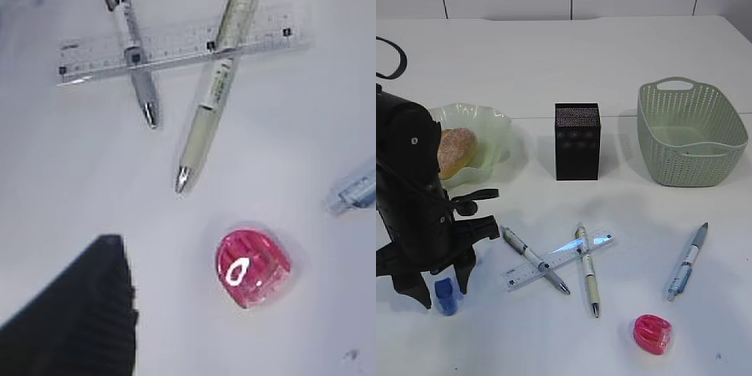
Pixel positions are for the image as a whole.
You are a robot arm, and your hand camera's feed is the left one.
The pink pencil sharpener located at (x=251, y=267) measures 4.1 centimeters across.
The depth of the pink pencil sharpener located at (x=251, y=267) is 40.4 centimeters.
